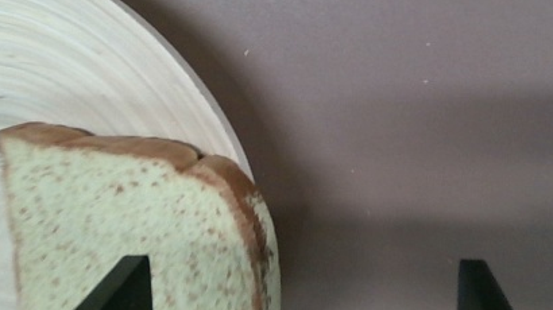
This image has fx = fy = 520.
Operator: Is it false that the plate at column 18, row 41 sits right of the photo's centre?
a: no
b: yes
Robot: b
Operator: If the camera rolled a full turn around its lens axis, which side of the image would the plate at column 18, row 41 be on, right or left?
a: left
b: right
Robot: a
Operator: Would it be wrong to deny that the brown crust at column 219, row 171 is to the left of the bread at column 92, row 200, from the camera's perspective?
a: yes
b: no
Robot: b
